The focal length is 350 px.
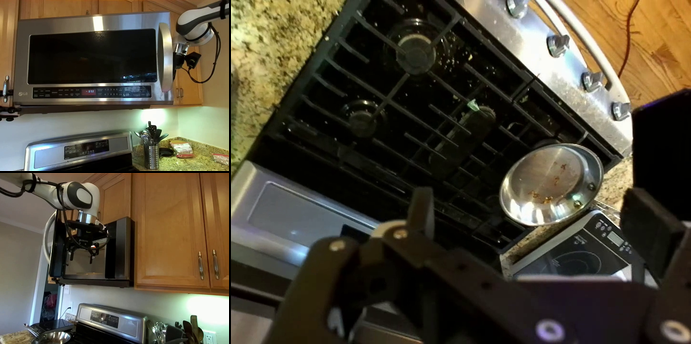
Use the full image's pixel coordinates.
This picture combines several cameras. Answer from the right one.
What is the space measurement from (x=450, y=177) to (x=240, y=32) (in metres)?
0.54

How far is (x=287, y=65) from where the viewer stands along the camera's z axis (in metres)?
0.70

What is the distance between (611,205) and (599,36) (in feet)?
3.63

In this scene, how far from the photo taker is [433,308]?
0.326 ft

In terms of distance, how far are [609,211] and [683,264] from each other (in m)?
1.04

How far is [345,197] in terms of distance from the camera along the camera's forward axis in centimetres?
83.8

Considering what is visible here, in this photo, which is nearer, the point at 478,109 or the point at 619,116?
the point at 478,109

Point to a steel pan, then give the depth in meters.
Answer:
[550, 179], 0.935 meters

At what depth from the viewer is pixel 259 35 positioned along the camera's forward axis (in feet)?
2.18

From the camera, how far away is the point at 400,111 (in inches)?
30.47

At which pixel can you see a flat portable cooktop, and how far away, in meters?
(576, 260), 1.133 meters

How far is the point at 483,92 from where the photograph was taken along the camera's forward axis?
0.78 metres

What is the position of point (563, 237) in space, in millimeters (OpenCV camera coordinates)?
(313, 202, 1066)

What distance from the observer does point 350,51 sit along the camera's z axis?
68.1 cm

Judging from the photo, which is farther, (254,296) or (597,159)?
(597,159)

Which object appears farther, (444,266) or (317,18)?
(317,18)

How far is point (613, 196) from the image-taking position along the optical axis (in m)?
1.05

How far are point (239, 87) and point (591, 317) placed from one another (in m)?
0.82

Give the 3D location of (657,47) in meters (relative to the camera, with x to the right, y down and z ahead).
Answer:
(1.056, -0.669, 1.875)
